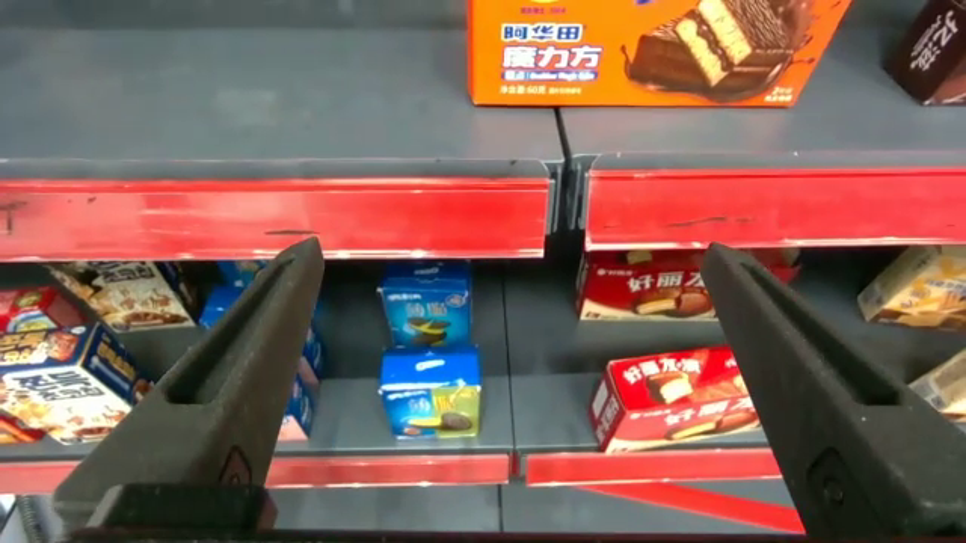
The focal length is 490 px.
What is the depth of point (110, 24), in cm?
32.3
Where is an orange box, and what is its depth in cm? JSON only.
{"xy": [562, 52], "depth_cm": 23.8}
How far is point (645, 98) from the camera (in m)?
0.258
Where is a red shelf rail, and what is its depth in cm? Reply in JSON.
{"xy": [661, 208], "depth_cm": 24.1}
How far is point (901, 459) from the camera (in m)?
0.068
